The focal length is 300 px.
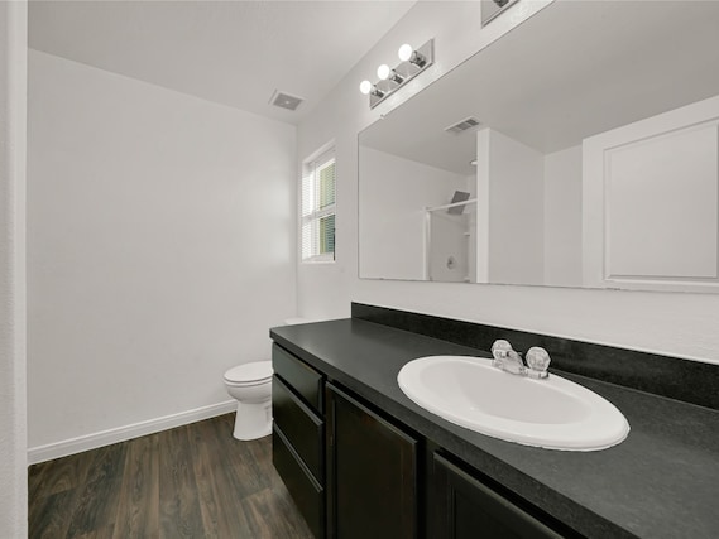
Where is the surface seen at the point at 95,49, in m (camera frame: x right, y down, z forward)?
(-1.59, -1.32, 1.77)

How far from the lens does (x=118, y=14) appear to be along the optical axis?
5.05ft

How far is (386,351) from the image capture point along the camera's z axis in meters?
1.14

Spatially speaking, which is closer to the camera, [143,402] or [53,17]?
[53,17]

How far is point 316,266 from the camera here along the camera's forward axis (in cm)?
241

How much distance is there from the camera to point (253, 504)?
1.45 metres

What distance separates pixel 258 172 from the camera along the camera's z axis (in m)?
2.55

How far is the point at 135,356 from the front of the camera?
2.08 m

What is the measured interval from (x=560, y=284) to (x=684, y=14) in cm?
72

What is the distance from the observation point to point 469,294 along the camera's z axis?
1.22 metres

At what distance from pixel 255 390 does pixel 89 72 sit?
2.34 meters

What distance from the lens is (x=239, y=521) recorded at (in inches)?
53.2

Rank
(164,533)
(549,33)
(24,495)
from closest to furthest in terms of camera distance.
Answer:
(24,495) → (549,33) → (164,533)

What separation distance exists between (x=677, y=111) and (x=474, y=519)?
1034mm

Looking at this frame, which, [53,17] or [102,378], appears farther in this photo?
[102,378]

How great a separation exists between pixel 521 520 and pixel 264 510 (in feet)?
4.59

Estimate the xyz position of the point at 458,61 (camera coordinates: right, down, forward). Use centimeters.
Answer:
(41, -88, 125)

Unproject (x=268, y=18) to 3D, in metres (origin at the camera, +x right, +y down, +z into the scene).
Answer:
(-0.49, -1.35, 1.59)

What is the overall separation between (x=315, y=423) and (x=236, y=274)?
1.70 meters

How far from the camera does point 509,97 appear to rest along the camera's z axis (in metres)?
1.09

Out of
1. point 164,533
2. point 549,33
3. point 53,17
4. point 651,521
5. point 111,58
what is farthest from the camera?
point 111,58

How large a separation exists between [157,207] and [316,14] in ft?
5.37

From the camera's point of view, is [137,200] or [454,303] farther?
[137,200]
